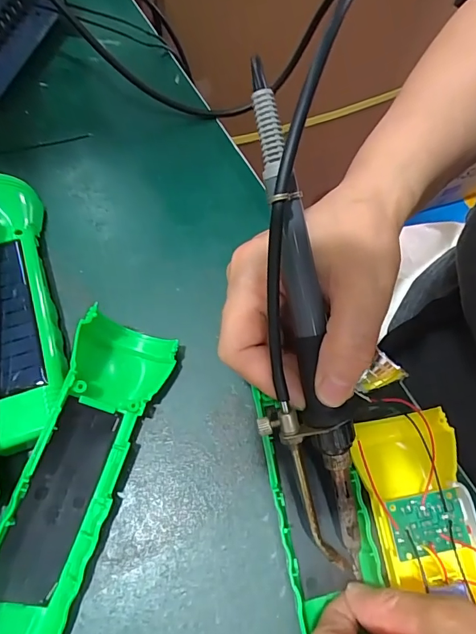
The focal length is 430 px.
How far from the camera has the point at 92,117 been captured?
32.7 cm

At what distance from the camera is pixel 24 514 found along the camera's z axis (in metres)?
0.201

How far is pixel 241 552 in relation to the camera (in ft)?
0.691

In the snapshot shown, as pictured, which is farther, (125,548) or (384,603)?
(125,548)

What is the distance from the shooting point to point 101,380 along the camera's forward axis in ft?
0.762

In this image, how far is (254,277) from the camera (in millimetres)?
180

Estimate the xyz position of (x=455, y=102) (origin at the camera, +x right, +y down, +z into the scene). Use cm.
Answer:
(11.8, -11.5, 22.9)

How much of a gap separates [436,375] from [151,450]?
8.07 inches

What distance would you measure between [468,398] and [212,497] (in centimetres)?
19.1

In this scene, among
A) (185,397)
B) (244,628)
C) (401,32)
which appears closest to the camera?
(244,628)

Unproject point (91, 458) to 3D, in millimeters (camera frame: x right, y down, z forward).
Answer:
(-75, 73, 220)

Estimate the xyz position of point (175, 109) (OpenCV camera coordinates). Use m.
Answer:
(-0.045, -0.150, 0.318)

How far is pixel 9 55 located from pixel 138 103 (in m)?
0.089

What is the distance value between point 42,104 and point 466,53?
28.6 cm

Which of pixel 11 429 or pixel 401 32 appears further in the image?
pixel 401 32

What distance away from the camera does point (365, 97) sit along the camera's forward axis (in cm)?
66.0

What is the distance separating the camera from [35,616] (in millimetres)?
198

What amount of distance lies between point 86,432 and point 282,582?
0.124 metres

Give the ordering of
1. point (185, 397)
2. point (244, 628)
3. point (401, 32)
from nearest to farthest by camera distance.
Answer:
point (244, 628) → point (185, 397) → point (401, 32)

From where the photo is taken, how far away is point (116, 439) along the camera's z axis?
0.226 metres

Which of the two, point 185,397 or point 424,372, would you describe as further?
point 424,372

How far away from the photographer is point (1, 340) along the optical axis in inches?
9.29

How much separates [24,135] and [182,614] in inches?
12.63
